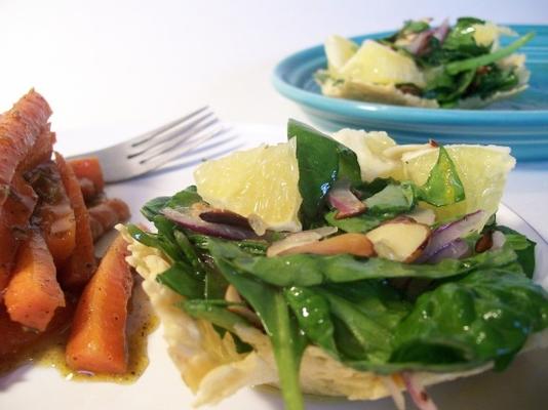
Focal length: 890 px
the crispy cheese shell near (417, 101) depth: 37.9 cm
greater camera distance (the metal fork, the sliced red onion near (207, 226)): the metal fork
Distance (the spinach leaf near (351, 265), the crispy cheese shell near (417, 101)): 19.0 cm
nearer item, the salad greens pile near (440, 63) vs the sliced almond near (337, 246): the sliced almond
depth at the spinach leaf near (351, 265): 20.3 cm
